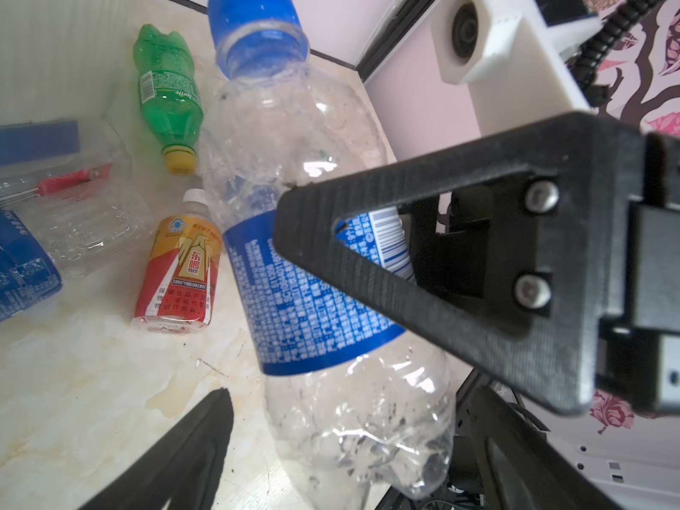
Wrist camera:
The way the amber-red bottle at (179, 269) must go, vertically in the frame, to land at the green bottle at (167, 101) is up.
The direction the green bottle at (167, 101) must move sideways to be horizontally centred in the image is right.
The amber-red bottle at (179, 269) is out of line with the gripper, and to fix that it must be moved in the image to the right.
